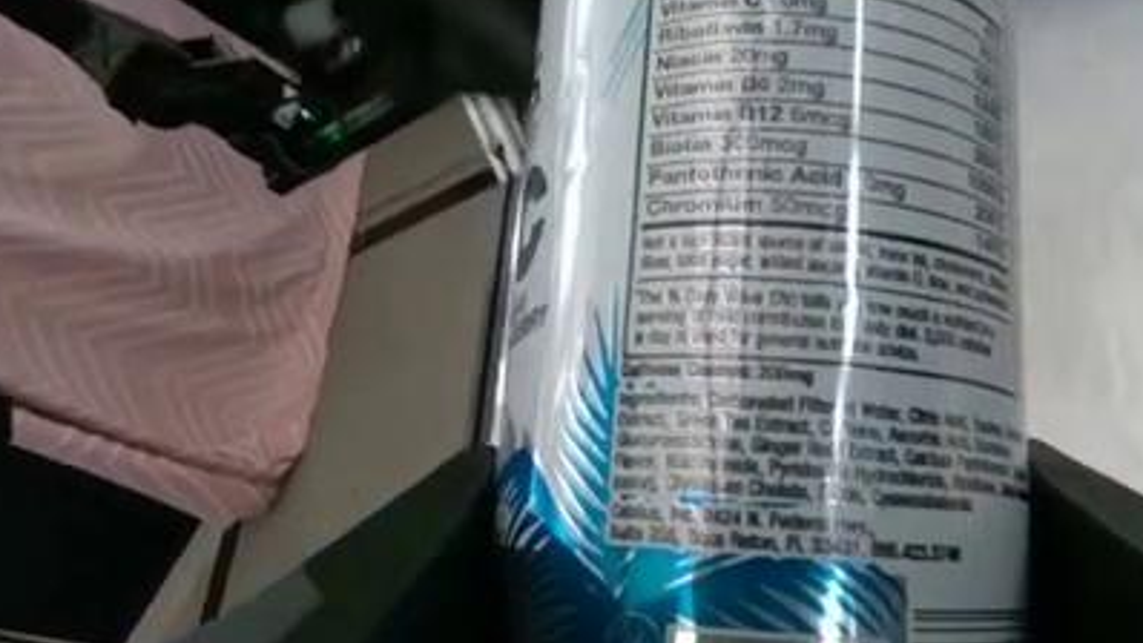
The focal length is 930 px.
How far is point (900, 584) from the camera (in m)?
0.075
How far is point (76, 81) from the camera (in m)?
1.999
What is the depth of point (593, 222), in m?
0.086
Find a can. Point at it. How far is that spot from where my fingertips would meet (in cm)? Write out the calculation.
Where the fingertips would meet: pixel (747, 497), depth ≈ 10.9 cm
Can: pixel (762, 477), depth ≈ 7.5 cm
Ahead = object depth - fingertip depth = 7.5 - 10.9 = -3.4 cm
Right of the fingertips ≈ -0.2 cm
Down from the fingertips ≈ -0.7 cm
Total distance = √(ahead² + right² + down²) = √((-3.4)² + (-0.2)² + (-0.7)²) = 3.5 cm
